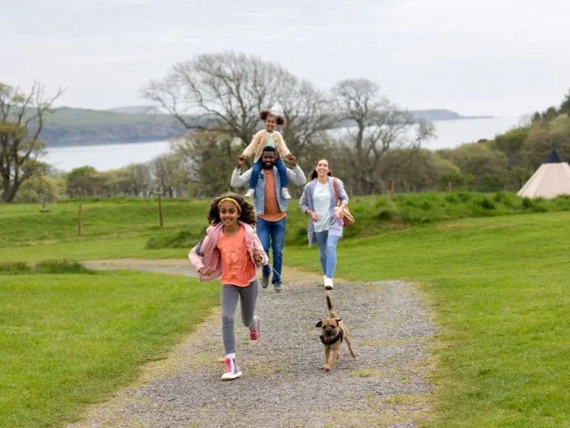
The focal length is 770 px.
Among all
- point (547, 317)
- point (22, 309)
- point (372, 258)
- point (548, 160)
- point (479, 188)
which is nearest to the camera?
point (547, 317)

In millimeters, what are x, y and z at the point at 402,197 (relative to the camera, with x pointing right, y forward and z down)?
(4476, 29351, -641)

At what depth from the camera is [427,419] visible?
5779 mm

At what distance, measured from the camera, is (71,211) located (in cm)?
4918

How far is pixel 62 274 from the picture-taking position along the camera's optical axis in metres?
17.8

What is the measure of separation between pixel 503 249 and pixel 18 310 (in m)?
11.5

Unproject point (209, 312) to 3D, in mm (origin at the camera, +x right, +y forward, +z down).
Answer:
(-1154, 11721, 1493)

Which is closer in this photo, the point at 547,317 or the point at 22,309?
the point at 547,317

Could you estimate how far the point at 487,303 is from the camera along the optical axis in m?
10.6

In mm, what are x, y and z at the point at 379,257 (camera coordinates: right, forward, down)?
(2383, 19480, 1106)

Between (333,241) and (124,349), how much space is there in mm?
4394

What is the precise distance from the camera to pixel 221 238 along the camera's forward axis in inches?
307

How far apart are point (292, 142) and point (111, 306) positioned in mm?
56409

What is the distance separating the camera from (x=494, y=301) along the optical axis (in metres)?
10.7

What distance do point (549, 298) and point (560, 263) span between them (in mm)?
5485

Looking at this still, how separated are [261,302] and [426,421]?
6381mm

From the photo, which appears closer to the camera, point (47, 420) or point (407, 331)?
point (47, 420)

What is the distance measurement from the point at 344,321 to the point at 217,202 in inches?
128

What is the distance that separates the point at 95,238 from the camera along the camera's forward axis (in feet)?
127

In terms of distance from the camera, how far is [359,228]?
2556 centimetres

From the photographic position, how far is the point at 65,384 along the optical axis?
24.6ft

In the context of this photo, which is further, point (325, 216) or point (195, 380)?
point (325, 216)

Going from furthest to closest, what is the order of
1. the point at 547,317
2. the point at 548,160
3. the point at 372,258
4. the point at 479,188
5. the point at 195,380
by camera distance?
1. the point at 479,188
2. the point at 548,160
3. the point at 372,258
4. the point at 547,317
5. the point at 195,380
